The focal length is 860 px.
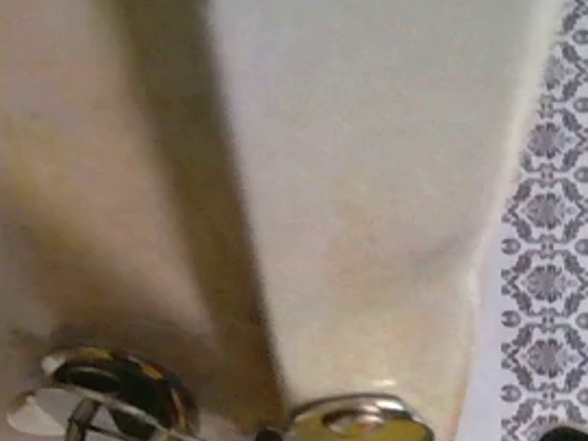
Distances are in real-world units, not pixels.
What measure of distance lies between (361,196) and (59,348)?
3.6cm

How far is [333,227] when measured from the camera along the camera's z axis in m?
0.056

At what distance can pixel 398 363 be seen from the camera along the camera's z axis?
0.071 meters

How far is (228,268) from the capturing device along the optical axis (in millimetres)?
61

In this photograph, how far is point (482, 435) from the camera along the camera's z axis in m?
0.685

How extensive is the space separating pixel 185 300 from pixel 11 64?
2.6cm

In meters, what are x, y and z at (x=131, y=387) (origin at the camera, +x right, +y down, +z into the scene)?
(-0.015, 0.015, 0.075)

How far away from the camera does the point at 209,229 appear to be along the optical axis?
0.187 ft

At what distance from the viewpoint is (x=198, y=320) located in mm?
68

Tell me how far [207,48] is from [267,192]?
1.2cm

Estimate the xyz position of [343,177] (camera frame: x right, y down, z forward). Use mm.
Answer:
(3, -2, 52)

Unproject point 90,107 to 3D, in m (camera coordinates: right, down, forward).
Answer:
(-0.012, -0.006, 0.048)

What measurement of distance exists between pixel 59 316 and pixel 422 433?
0.111 ft

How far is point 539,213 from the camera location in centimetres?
73.3

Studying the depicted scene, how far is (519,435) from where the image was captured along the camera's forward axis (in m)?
0.683

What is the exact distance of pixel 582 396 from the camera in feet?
2.256
